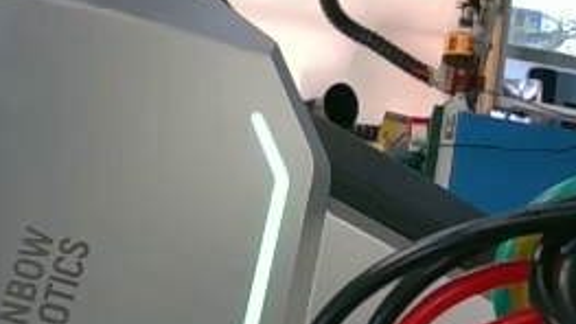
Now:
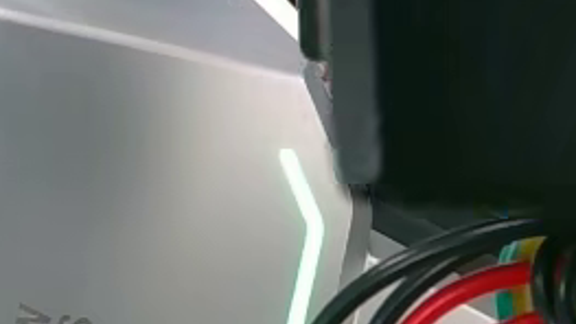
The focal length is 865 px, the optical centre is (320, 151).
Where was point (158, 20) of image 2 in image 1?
[146, 7]
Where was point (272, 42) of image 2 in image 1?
[243, 31]
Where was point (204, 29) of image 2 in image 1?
[185, 16]
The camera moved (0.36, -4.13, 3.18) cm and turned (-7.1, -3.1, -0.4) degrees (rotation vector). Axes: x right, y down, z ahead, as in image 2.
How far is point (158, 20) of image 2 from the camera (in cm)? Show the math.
Match in image 1: (146, 7)
Lens distortion: small
With the camera's turn undone = (146, 7) rotated by (7.1, 3.1, 0.4) degrees = (191, -105)
Parallax in y = -105 - 20 = -125 px
Pixels from centre = -105 - 151 = -256 px
Depth = (focal length * move down - pixels from centre * move ahead) / parallax = (865 * (-4.13) - (-256) * 3.18) / (-125) = (-3572.45 - (-814.08)) / (-125) = -2758.37 / (-125) = 22.1 cm
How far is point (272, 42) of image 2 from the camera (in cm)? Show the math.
Match in image 1: (243, 31)
Lens distortion: small
With the camera's turn undone = (243, 31) rotated by (7.1, 3.1, 0.4) degrees = (290, -81)
Parallax in y = -81 - 42 = -123 px
Pixels from centre = -81 - 151 = -232 px
Depth = (focal length * move down - pixels from centre * move ahead) / parallax = (865 * (-4.13) - (-232) * 3.18) / (-123) = (-3572.45 - (-737.76)) / (-123) = -2834.69 / (-123) = 23.0 cm
